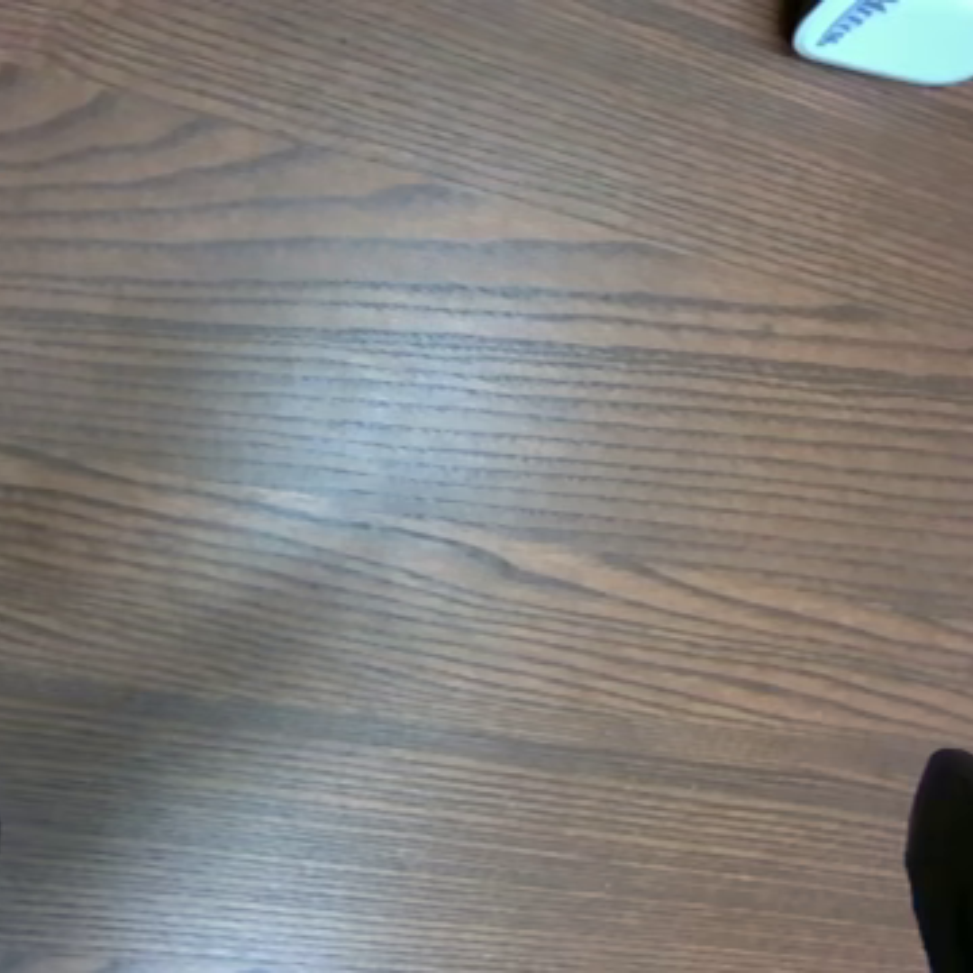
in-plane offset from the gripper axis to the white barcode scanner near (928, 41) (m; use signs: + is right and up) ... (0.186, 0.079)
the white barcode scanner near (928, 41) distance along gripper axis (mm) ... 299
